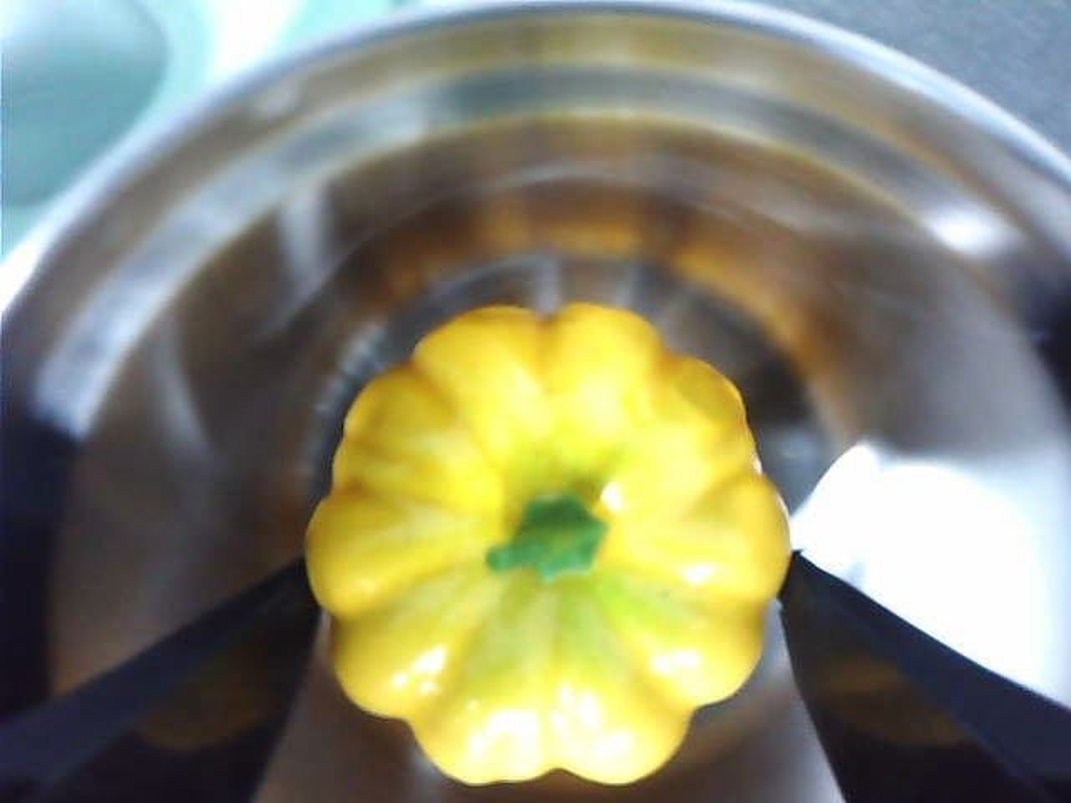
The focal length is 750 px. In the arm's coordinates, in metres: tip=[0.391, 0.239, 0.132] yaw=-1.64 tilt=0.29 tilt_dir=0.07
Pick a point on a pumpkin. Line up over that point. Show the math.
Pumpkin: pixel (548, 539)
Going straight down, the gripper lands at: (554, 580)
Offset right in the picture: about -0.001 m
Offset up in the picture: about 0.014 m
Picture right, in the arm's axes = (cos(yaw), sin(yaw)) = (cos(-1.64), sin(-1.64)) = (-0.069, -0.998)
Picture up, in the arm's axes = (-sin(yaw), cos(yaw)) = (0.998, -0.069)
Move = offset right * picture right + offset up * picture up = -0.001 * (-0.069, -0.998) + 0.014 * (0.998, -0.069) = (0.014, 0.000) m
Target = tip + move = (0.391, 0.239) + (0.014, 0.000) = (0.405, 0.239) m
Distance to move = sqrt(0.014^2 + 0.000^2) = 0.014 m
Lined up already (within 0.02 m)? 0.014 < 0.02, so yes
